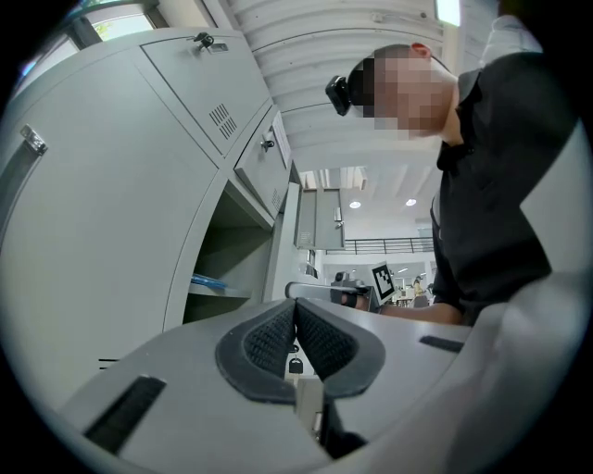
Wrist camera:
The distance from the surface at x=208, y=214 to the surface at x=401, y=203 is 6682 millimeters.
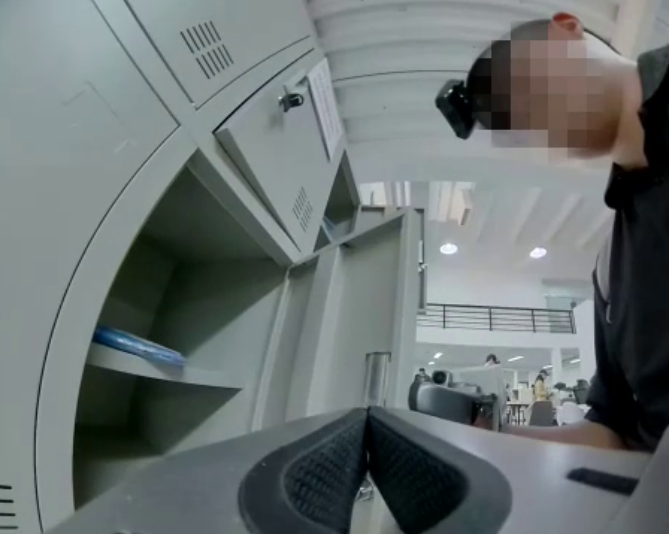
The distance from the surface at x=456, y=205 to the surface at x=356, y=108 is 3748 millimeters.
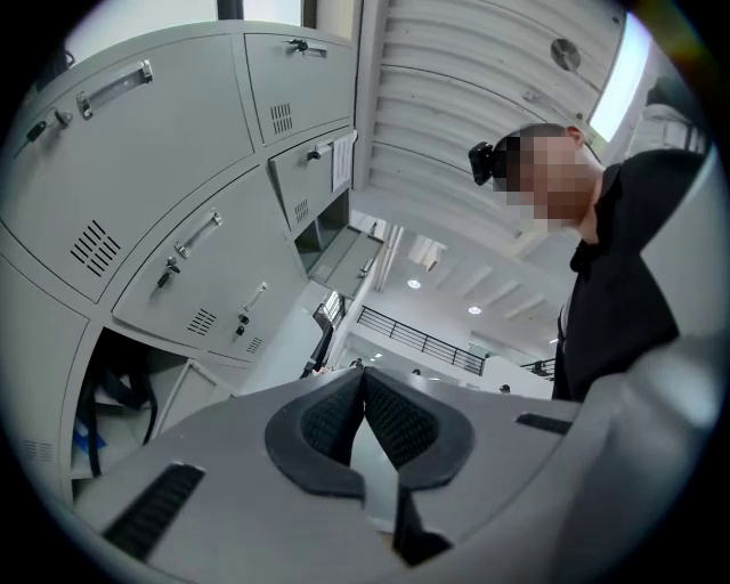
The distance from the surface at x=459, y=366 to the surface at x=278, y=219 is 7224 millimeters.
